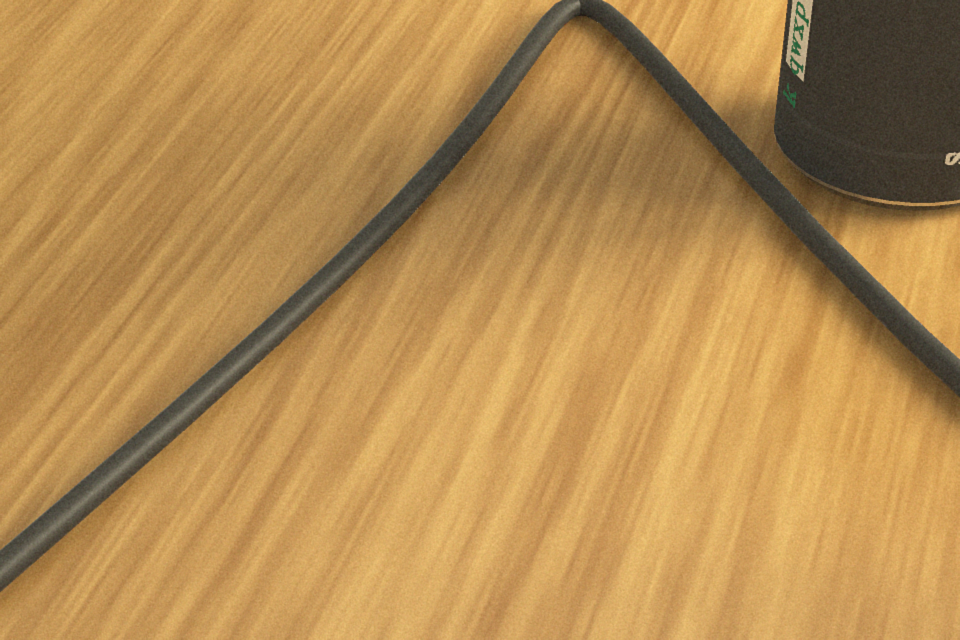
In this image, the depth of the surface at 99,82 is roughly 59cm.
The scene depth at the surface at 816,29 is 53cm.
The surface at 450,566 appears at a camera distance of 43cm.
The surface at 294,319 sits 49cm from the camera.
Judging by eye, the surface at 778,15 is 63cm from the camera.
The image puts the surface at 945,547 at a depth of 44cm.
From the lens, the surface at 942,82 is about 52cm away.
